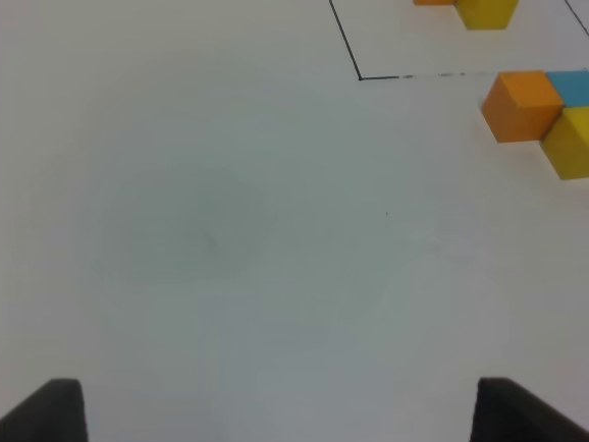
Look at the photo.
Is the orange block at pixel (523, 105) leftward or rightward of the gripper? right
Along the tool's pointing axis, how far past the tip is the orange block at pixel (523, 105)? 36.8 cm
